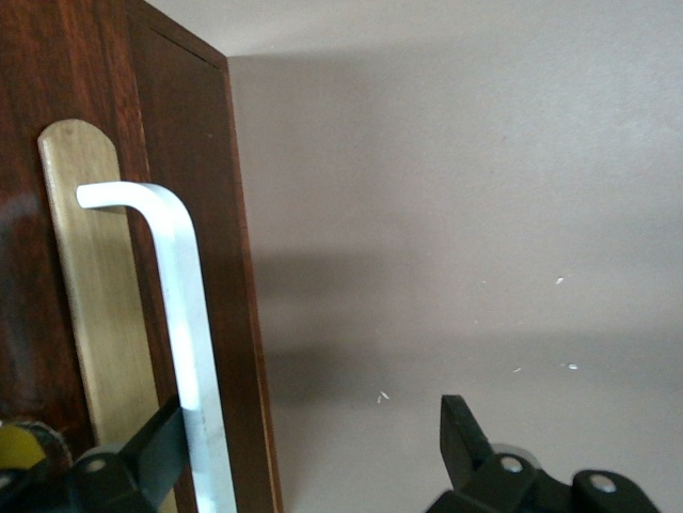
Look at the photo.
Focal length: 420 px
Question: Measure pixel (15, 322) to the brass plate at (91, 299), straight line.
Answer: 21 mm

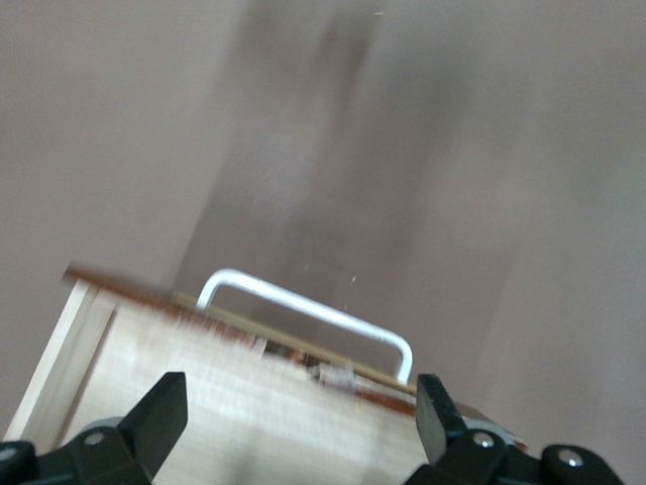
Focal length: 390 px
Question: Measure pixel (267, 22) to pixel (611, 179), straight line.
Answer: 446 mm

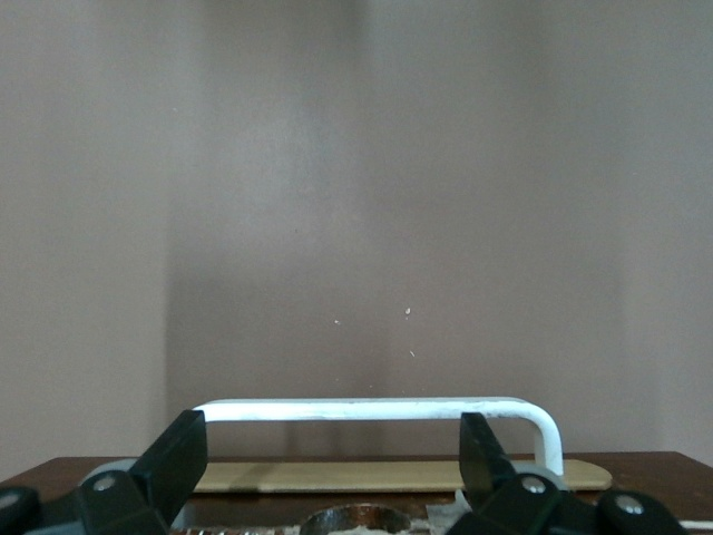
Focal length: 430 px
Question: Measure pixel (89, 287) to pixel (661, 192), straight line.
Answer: 451 mm

